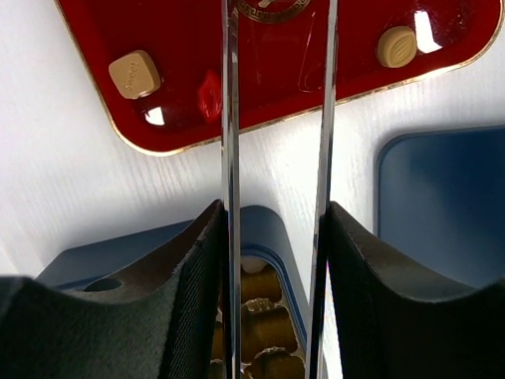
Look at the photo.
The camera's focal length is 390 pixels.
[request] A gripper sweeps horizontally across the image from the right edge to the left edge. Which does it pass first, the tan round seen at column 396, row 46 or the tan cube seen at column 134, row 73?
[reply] The tan round.
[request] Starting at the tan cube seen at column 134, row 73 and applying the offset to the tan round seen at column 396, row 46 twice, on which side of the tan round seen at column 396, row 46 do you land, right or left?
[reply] Right.
